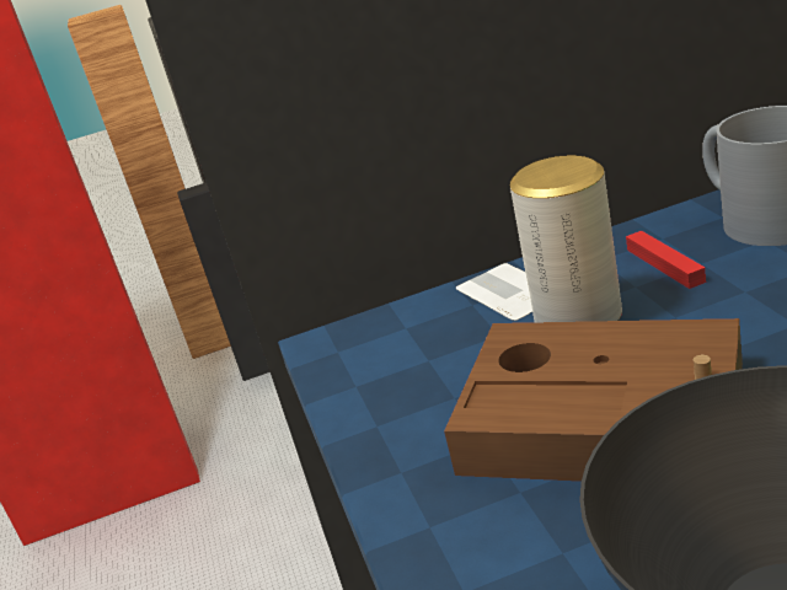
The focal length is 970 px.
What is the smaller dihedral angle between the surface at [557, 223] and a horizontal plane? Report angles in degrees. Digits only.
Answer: 90
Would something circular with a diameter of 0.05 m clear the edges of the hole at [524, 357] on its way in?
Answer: nope
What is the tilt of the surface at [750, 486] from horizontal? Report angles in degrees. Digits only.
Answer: 52
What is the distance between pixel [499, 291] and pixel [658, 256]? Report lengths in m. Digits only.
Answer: 0.13
